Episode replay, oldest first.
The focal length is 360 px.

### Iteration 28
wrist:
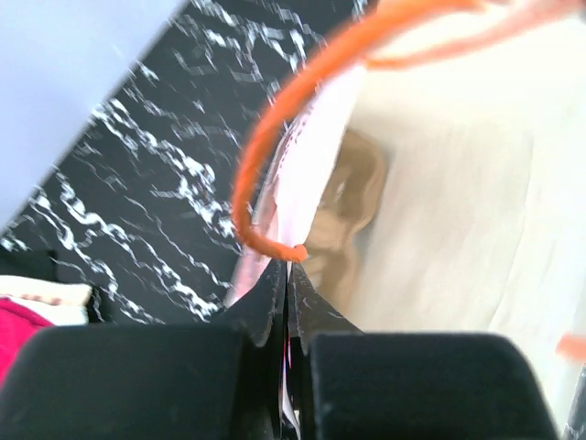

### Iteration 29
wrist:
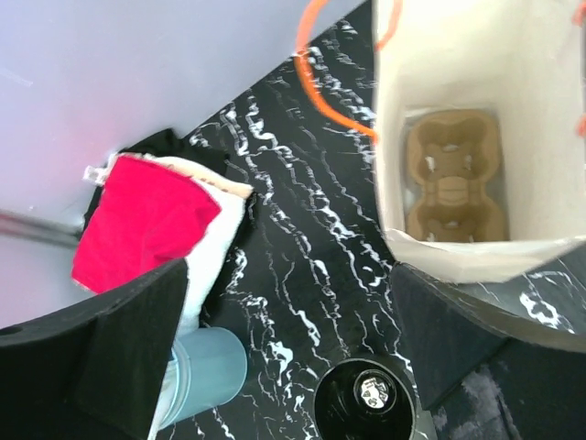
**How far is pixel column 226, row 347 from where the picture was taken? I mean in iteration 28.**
Depth: 0.036 metres.

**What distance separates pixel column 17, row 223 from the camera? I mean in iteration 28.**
I'd estimate 0.518 metres.

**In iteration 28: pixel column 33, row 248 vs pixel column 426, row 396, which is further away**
It would be pixel column 33, row 248.

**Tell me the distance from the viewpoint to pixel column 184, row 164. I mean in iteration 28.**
I'd estimate 0.480 metres.

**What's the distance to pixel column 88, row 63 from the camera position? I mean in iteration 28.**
0.467 metres from the camera.

